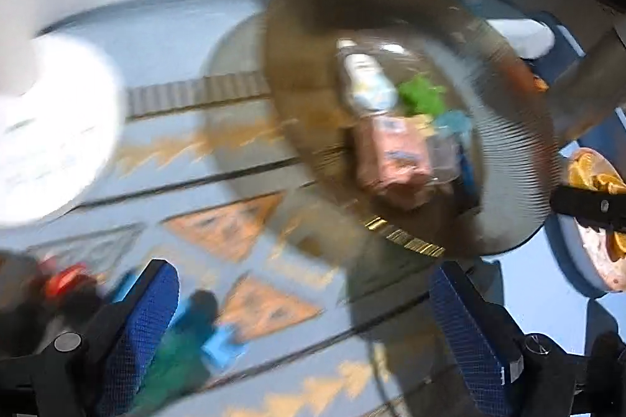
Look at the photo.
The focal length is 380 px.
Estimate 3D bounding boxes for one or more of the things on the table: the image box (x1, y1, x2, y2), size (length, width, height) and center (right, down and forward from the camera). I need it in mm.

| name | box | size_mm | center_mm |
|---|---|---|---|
| red toy | [43, 263, 93, 300] | [32, 14, 17] | [-146, 50, 193] |

